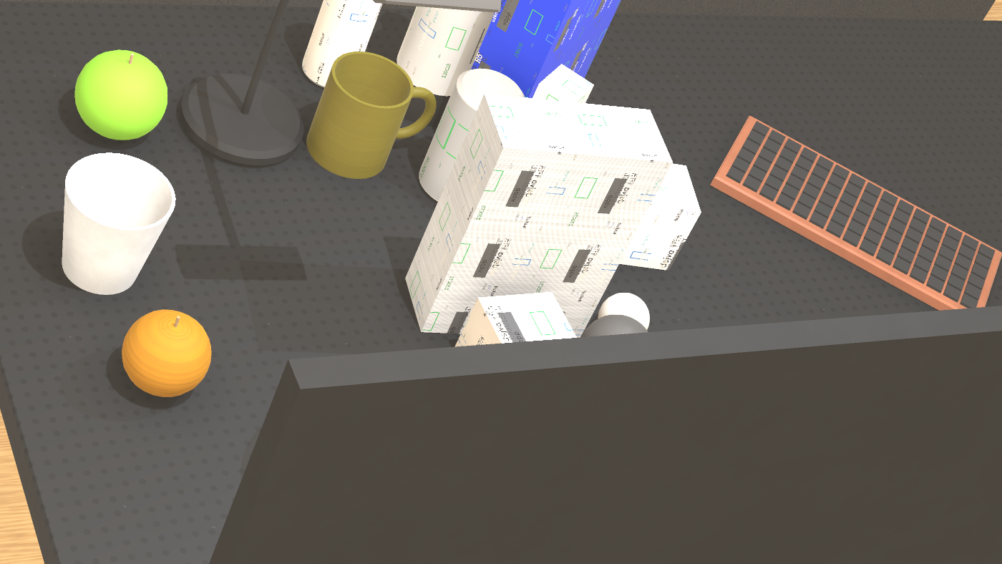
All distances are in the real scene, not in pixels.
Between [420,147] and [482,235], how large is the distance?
272 millimetres

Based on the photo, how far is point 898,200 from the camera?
2060 millimetres

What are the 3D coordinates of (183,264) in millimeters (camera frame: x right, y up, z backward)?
(-269, 15, -1666)

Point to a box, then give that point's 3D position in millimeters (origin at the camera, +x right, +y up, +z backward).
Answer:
(537, 207), at (30, 61, -1622)

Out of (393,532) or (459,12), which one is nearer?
(393,532)

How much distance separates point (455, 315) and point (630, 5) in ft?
2.829

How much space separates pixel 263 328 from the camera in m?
1.644

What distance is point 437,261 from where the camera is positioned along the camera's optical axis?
167.6cm

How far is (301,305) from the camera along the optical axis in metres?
1.679

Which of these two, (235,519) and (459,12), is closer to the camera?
(235,519)

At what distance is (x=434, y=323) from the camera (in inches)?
66.86

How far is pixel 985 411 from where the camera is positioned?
1293mm

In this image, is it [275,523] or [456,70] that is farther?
[456,70]

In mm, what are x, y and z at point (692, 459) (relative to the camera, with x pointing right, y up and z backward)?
(116, -107, -1194)

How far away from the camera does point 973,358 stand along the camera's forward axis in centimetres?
123.2

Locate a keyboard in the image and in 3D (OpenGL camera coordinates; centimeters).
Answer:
(857,219), at (36.3, 6.4, -200.6)

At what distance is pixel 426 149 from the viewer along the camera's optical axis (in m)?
1.881

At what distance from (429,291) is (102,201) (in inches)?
11.23

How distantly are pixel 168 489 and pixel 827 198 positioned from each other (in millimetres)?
820
